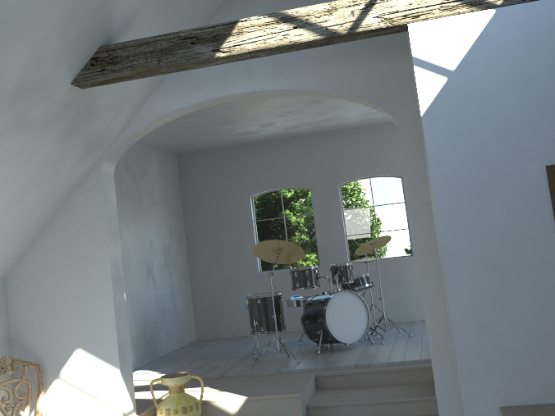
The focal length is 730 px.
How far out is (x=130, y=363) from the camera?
6452 millimetres

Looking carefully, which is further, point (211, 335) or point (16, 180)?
point (211, 335)

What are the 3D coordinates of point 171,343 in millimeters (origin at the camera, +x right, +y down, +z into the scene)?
(-1507, 1912, 10366)

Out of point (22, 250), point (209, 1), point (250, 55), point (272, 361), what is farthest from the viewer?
point (272, 361)

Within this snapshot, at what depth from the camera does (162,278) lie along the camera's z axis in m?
10.3

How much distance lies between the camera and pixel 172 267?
10.8 metres

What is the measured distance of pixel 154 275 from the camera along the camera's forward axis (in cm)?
1006

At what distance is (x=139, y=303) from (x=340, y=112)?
3.60 metres

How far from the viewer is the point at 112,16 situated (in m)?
4.87

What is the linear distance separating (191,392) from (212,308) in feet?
13.7

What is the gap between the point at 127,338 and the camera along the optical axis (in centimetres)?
646

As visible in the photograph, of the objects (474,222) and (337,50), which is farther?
(337,50)

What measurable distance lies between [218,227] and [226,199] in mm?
454

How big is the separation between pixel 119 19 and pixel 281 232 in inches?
264

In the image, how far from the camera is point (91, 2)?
4.55 m

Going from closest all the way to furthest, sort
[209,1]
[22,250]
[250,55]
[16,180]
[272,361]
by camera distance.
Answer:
1. [250,55]
2. [16,180]
3. [209,1]
4. [22,250]
5. [272,361]

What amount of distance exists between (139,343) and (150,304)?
0.68 m

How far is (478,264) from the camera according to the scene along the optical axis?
4457mm

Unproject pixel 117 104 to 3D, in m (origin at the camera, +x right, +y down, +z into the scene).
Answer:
(-1.30, -0.84, 5.86)

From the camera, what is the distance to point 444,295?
573cm

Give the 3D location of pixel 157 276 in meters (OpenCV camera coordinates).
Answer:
(-1.68, 0.96, 10.14)

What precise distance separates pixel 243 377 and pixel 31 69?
4.41 metres

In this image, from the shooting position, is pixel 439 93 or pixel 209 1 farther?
pixel 209 1
